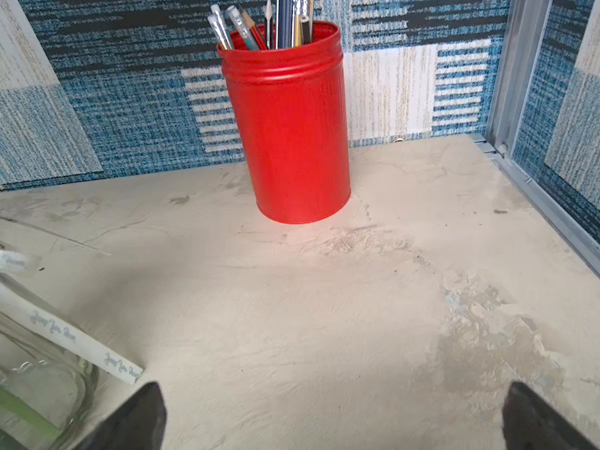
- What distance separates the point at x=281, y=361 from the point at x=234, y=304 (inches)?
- Roughly 2.6 inches
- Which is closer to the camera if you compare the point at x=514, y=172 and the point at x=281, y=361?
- The point at x=281, y=361
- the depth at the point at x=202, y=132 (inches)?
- Roughly 18.7 inches
